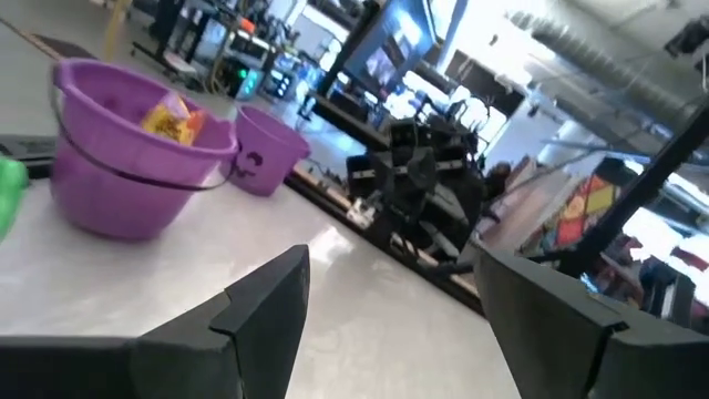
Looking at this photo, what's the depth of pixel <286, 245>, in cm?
Somewhere near 55 centimeters.

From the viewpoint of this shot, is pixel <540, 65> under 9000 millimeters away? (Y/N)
Y

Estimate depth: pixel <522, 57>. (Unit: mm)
Close to 4888 millimeters.

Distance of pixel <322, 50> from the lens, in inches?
Roughly 186 inches.

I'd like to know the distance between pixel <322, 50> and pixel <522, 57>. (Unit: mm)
I get 2723 millimeters.

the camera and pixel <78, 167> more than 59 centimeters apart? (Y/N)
N

